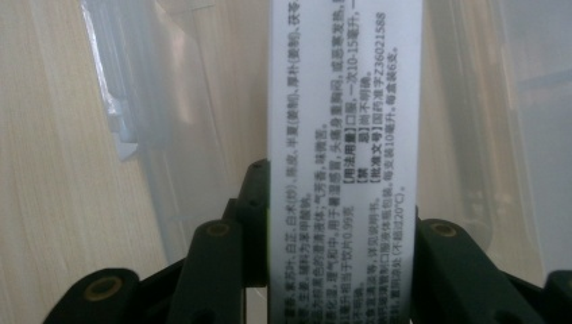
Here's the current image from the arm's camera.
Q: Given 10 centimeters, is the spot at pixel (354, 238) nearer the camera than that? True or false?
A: True
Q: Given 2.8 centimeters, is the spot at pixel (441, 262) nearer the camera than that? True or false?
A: False
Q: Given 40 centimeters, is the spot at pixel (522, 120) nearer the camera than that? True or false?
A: True
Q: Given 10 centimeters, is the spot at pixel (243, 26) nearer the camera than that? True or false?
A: False
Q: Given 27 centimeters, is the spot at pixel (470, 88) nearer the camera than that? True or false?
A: True
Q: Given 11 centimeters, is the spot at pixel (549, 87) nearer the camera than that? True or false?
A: False
